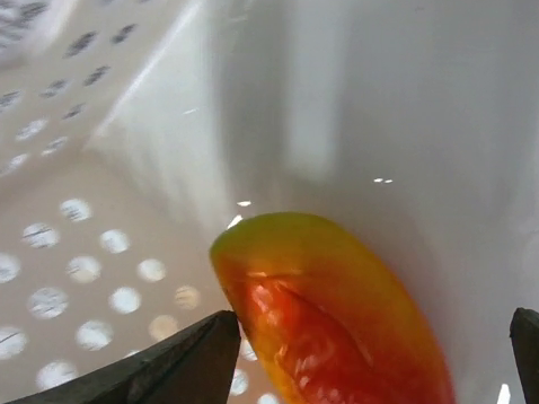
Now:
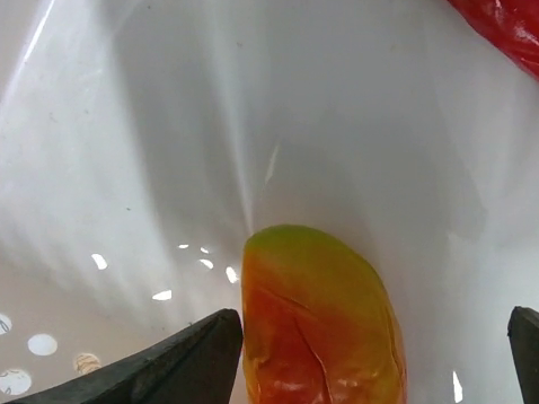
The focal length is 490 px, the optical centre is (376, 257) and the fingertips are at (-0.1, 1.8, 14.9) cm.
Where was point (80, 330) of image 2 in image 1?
[186, 262]
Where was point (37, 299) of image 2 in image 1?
[152, 225]
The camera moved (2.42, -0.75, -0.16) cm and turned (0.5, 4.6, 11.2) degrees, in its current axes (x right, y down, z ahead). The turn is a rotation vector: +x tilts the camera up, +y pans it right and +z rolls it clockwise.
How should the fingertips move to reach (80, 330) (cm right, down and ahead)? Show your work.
Same point in image 1: (186, 262)
Lens distortion: small
Corrected for the turn = (186, 262) rotated by (-0.5, -4.6, -11.2) degrees = (145, 309)
Shift in x = 145 - 80 = 65 px
Pixels from centre = 145 - 376 = -231 px
Depth = (focal length * move right - pixels from centre * move ahead) / shift = (490 * 2.42 - (-231) * (-0.16)) / 65 = (1185.8 - 36.96) / 65 = 1148.84 / 65 = 17.7 cm
Right of the camera = (x - centre x) * depth / focal length = (80 - 376) * 17.7 / 490 = -10.7 cm
Down from the camera = (y - centre y) * depth / focal length = (330 - 257) * 17.7 / 490 = 2.6 cm
Offset = (right, down, depth) - fingertips = (-10.7, 2.6, 17.7) - (-0.1, 1.8, 14.9) = (-10.6, 0.8, 2.8) cm
Is that point where the fingertips would close? no
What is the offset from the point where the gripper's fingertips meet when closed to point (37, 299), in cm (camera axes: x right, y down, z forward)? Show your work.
Same point in image 1: (152, 225)
Lens distortion: small
Corrected for the turn = (152, 225) rotated by (-0.5, -4.6, -11.2) degrees = (101, 278)
Shift in x = 101 - 37 = 64 px
Pixels from centre = 101 - 376 = -275 px
Depth = (focal length * move right - pixels from centre * move ahead) / shift = (490 * 2.42 - (-275) * (-0.16)) / 64 = (1185.8 - 44) / 64 = 1141.8 / 64 = 17.8 cm
Right of the camera: about -12.5 cm
Down from the camera: about 1.6 cm
Offset = (right, down, depth) - fingertips = (-12.5, 1.6, 17.8) - (-0.1, 1.8, 14.9) = (-12.4, -0.2, 2.9) cm
Is that point where the fingertips would close? no
